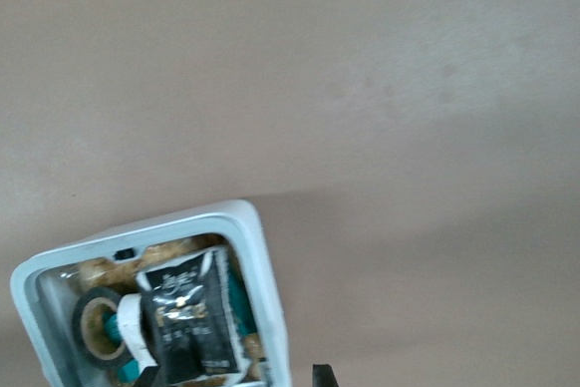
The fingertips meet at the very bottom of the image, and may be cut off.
distance from fingertips to the white block at (133, 330)? Answer in a sentence.
The white block at (133, 330) lies roughly 101 millimeters from the fingertips.
